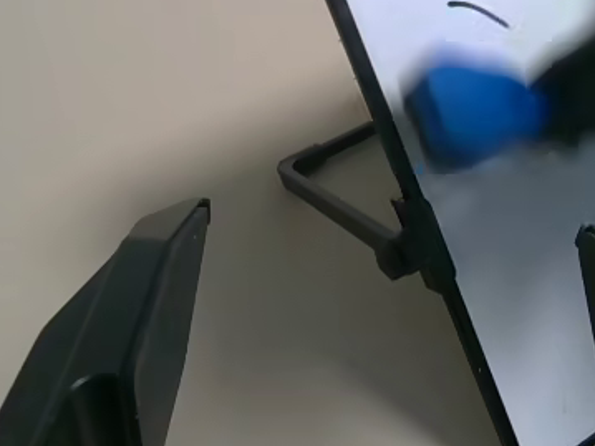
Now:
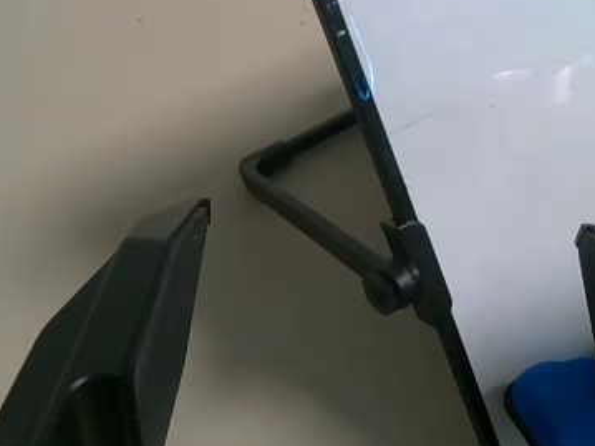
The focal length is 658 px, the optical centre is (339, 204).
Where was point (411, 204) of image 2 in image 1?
[418, 182]
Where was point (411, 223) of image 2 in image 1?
[416, 197]
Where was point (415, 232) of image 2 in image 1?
[420, 206]
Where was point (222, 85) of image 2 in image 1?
[265, 94]
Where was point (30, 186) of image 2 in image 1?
[97, 180]
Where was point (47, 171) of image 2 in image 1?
[111, 168]
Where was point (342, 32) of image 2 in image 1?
[354, 32]
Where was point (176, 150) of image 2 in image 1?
[223, 150]
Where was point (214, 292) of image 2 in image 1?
[253, 274]
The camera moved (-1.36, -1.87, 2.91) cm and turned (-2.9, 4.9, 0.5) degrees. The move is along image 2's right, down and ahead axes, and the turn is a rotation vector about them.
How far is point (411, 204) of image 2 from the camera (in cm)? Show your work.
In image 1: (418, 182)
Lens distortion: small
Corrected for the turn = (418, 182) rotated by (2.9, -4.9, -0.5) degrees = (361, 148)
Disparity in y = 148 - 204 = -56 px
Pixels from centre = 148 - 204 = -56 px
Depth = (focal length * move down - pixels from centre * move ahead) / disparity = (658 * (-1.87) - (-56) * 2.91) / (-56) = (-1230.46 - (-162.96)) / (-56) = -1067.5 / (-56) = 19.1 cm
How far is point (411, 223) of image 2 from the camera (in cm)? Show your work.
In image 1: (416, 197)
Lens distortion: small
Corrected for the turn = (416, 197) rotated by (2.9, -4.9, -0.5) degrees = (359, 163)
Disparity in y = 163 - 223 = -60 px
Pixels from centre = 163 - 204 = -41 px
Depth = (focal length * move down - pixels from centre * move ahead) / disparity = (658 * (-1.87) - (-41) * 2.91) / (-60) = (-1230.46 - (-119.31)) / (-60) = -1111.15 / (-60) = 18.5 cm
